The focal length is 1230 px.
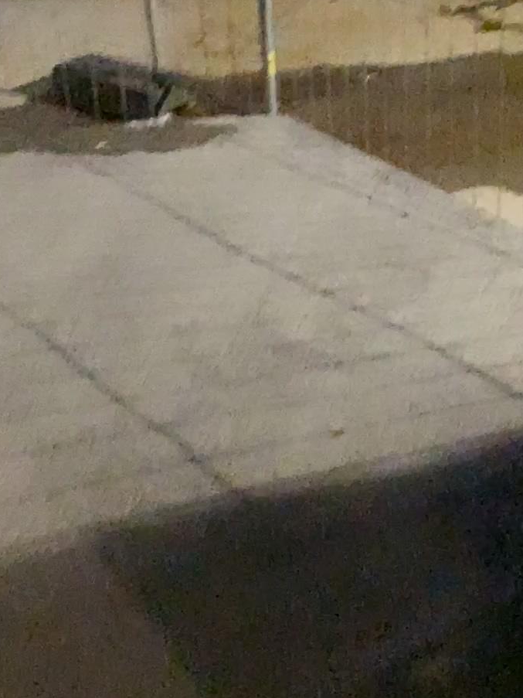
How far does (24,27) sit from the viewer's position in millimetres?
4351

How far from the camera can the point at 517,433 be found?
2.42 meters

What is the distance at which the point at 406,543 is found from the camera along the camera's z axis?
216 centimetres

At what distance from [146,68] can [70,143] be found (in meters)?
0.40

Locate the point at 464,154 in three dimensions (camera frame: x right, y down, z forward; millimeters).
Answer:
(599, -572, 3607)

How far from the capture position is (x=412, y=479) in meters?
2.32

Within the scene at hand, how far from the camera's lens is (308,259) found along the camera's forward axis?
10.6 feet

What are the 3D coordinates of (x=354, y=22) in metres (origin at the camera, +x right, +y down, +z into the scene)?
(0.29, -1.03, 3.82)

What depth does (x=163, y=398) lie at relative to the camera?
8.82ft

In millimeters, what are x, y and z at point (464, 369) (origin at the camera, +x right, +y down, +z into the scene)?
(437, 43, 2650)

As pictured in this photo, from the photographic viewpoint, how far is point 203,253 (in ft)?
11.0

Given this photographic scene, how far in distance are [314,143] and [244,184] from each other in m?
0.39

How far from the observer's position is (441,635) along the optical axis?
6.37ft

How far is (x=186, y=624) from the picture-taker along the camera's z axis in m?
2.03
